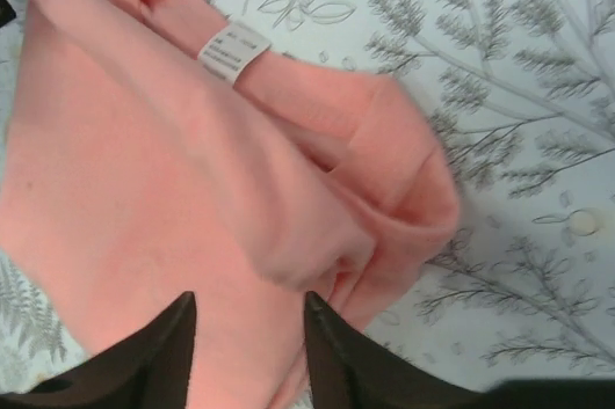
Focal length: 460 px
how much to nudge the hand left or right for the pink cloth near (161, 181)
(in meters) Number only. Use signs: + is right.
-0.048
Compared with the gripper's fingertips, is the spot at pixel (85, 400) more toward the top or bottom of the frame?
bottom
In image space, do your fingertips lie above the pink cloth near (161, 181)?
no
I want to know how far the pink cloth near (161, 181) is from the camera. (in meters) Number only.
0.245
